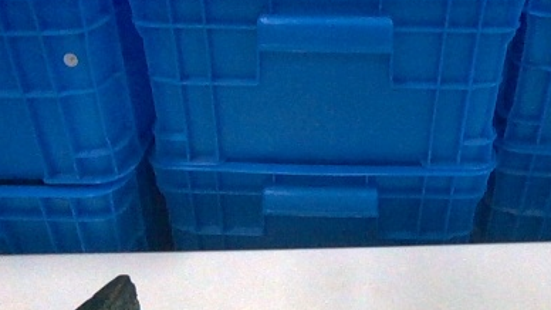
<question>State the distance between the gripper fingertips and the blue box at pixel (350, 74).
1) 0.214 metres
2) 0.377 metres</question>
<answer>2</answer>
